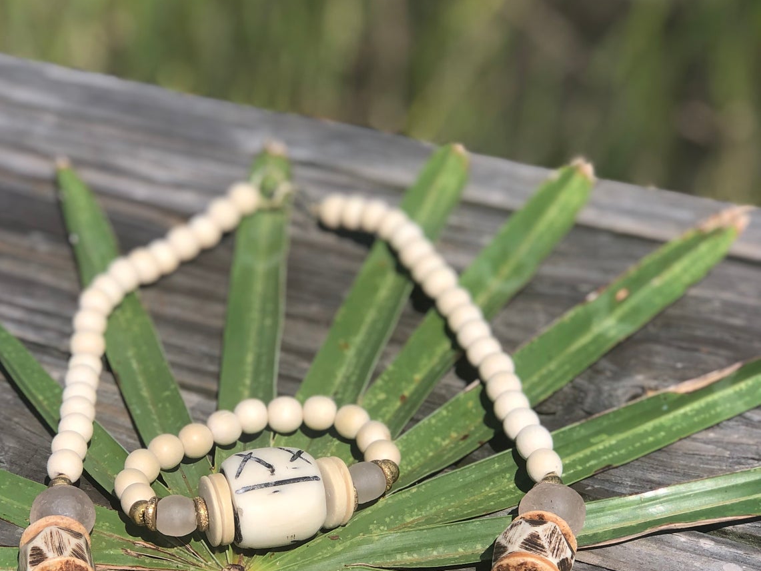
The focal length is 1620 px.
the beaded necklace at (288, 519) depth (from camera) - 0.50 m.
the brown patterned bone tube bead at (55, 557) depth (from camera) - 0.50 m.
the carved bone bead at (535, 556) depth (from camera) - 0.50 m.
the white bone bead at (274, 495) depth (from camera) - 0.50 m.
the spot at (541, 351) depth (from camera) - 0.60 m.
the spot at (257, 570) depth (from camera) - 0.52 m.
